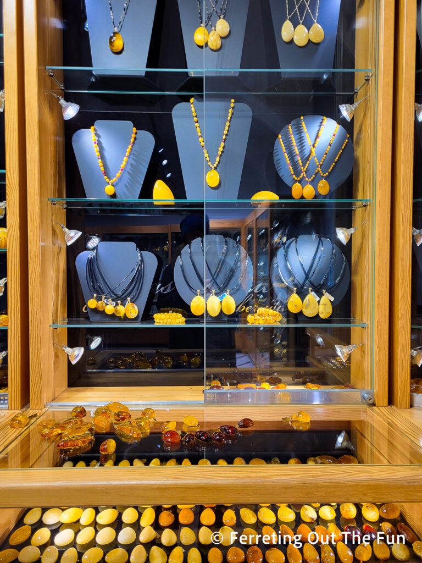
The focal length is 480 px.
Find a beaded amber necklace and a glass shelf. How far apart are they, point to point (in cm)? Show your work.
Beaded amber necklace: pixel (212, 172), depth ≈ 124.2 cm
Glass shelf: pixel (208, 323), depth ≈ 125.2 cm
Gap across the image ≈ 39.0 cm
Depth gap = 125.2 - 124.2 = 1.0 cm
Total distance = √(gap across the image² + depth gap²) = √(39.0² + 1.0²) = 39.0 cm
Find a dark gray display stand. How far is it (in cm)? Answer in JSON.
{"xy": [212, 146], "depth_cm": 124.1}
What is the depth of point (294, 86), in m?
1.263
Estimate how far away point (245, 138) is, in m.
1.262
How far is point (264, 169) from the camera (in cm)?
127.1
